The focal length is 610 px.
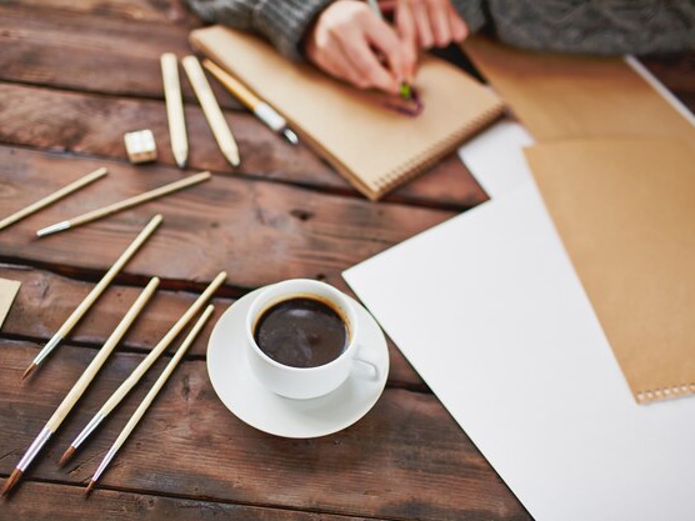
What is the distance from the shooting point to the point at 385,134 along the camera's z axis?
34.1 inches

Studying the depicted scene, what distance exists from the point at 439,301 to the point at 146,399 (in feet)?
1.10

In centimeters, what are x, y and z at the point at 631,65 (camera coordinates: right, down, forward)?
(49, -34, 106)

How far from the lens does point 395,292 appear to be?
2.31 ft

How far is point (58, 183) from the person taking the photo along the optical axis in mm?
751

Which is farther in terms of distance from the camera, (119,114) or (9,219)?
(119,114)

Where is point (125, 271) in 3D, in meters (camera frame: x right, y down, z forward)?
(-0.25, 0.01, 0.68)

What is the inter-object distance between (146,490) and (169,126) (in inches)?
19.6

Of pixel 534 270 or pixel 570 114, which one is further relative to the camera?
pixel 570 114

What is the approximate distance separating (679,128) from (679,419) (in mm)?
508

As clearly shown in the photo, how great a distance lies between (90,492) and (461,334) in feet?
1.32

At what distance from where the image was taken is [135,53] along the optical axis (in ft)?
3.04

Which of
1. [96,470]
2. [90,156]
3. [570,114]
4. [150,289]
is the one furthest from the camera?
[570,114]

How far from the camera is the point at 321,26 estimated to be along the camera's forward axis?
3.00 ft

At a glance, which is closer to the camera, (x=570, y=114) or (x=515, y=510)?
(x=515, y=510)

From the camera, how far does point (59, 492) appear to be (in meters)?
0.52

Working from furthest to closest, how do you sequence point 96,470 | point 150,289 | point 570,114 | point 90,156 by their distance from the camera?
1. point 570,114
2. point 90,156
3. point 150,289
4. point 96,470

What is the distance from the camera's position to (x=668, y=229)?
811 millimetres

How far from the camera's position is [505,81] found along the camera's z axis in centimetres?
98

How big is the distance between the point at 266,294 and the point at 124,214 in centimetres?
26

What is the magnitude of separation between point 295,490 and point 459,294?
0.30 metres

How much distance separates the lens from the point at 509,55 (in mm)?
1034

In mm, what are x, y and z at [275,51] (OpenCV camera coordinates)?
(-114, -330, 961)
